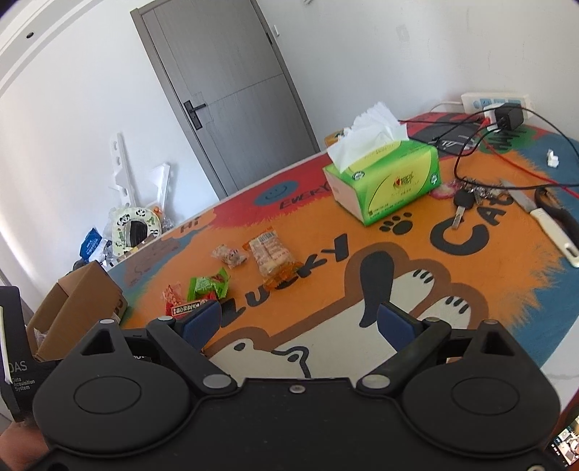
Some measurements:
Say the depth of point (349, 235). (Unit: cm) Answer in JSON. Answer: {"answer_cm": 32.5}
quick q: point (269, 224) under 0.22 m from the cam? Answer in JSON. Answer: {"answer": false}
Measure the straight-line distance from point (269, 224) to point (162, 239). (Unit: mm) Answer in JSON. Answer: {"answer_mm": 326}
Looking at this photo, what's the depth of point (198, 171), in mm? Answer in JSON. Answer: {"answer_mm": 1873}
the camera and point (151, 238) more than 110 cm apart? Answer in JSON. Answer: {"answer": true}
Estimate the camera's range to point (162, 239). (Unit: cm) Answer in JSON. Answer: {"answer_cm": 59.7}
